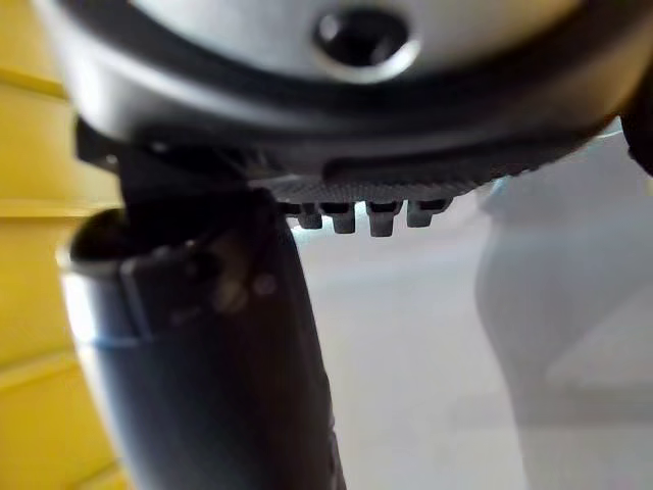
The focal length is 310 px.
How far is it from the spot at pixel (202,184) over to the spot at pixel (445,157)? Give it in centimeters. Reply in plain English.
=> Around 4.8 cm.
How far into the scene is the spot at pixel (606,115), counting from the camera? Give it in centimeters. Reply in plain English.
=> That's 6.1 cm.
Depth estimate for the spot at pixel (262,224), please. Give it in centimeters. Reply in plain English.
=> It's about 6.4 cm away.
depth from camera for the spot at pixel (127,150)
Give it in centimeters. Reply in plain English.
=> Looks like 5.7 cm.
how far apart the spot at pixel (118,449) and the spot at pixel (127,150)
Give it in centimeters. Reply in plain English.
=> Roughly 6.2 cm.
Work out how far the spot at pixel (606,115) is from the spot at pixel (271,330). Give it in centimeters. Reply in plain English.
=> Just about 8.1 cm.
